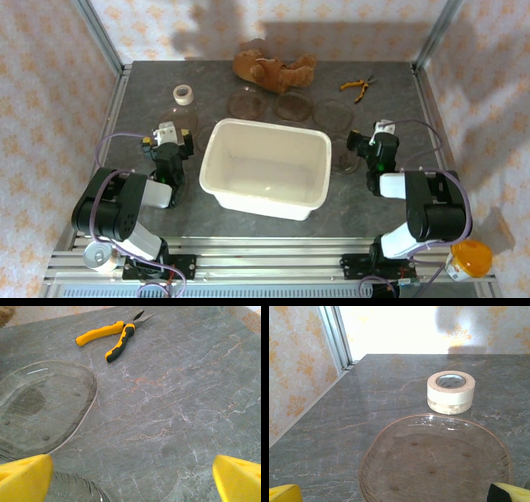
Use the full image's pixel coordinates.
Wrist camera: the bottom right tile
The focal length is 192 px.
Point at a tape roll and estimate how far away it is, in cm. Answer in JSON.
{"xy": [451, 392], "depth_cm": 25.6}
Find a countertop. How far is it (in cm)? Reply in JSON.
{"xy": [310, 452], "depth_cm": 25.4}
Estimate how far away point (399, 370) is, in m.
0.40
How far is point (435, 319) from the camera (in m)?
0.40
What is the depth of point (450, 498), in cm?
18.2
